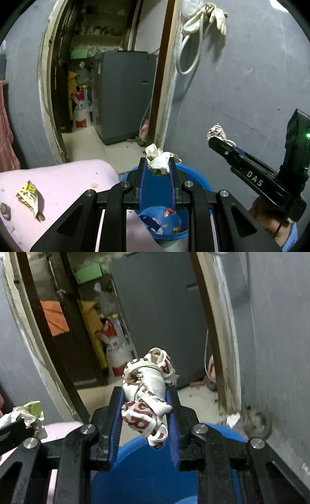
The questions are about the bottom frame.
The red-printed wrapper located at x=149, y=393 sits 11 centimeters from the camera.
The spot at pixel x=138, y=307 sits 93 centimeters from the camera.
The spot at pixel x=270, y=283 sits 46 centimeters from the camera.
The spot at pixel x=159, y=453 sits 38 centimeters from the camera.
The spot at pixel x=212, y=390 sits 111 centimeters from the camera.
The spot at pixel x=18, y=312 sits 53 centimeters from the camera.
